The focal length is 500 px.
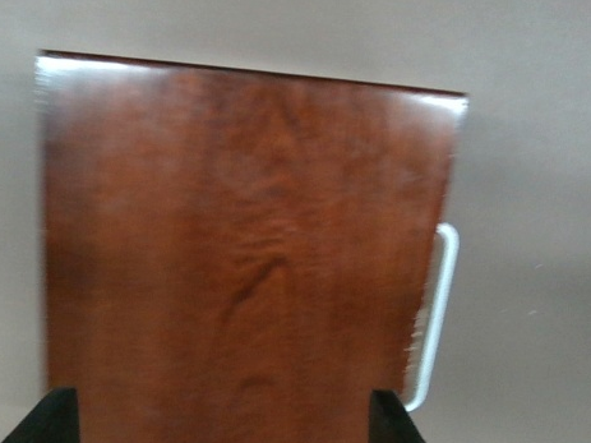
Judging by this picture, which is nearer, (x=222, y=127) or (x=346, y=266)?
(x=222, y=127)

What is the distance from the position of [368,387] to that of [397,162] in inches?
6.19

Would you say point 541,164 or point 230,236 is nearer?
point 230,236

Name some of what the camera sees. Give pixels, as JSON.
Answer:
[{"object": "handle", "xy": [435, 318]}]

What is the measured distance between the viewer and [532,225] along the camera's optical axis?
1.831ft

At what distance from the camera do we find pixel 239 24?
0.485 m

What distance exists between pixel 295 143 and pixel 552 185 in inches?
14.34

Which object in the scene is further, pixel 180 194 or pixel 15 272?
pixel 15 272

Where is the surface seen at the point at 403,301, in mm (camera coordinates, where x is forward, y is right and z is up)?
(335, 71, -53)

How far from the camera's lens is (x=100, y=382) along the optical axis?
0.340 metres

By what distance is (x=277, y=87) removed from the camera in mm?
298

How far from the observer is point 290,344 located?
33.9 cm

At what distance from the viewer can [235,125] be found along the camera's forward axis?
302 mm

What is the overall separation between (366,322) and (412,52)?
0.971 ft

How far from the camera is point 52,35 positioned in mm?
476

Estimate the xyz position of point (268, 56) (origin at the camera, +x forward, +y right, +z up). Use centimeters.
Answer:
(49.4, -2.7, 16.4)

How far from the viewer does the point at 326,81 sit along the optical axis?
30.0 centimetres

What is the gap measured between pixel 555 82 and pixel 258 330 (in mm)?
404
